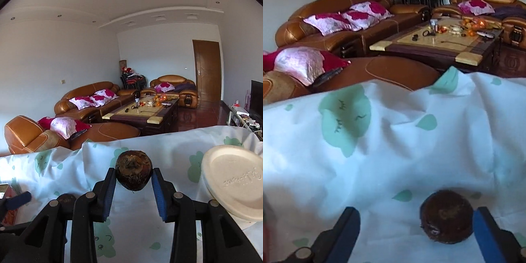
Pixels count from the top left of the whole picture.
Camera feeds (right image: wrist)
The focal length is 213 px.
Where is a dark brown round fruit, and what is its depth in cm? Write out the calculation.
Pixel: (447, 217)
Endpoints: (445, 244), (447, 189)
Apparent size = sqrt((447 - 445)**2 + (244 - 189)**2) = 55 px
Physical size ~ 3.7 cm
Depth = focal length * physical size / apparent size = 213 * 3.7 / 55 = 14.3 cm
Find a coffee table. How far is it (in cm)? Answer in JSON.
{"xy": [443, 40], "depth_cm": 138.7}
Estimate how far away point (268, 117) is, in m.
0.147
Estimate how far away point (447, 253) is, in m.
0.134
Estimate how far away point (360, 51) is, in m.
1.863
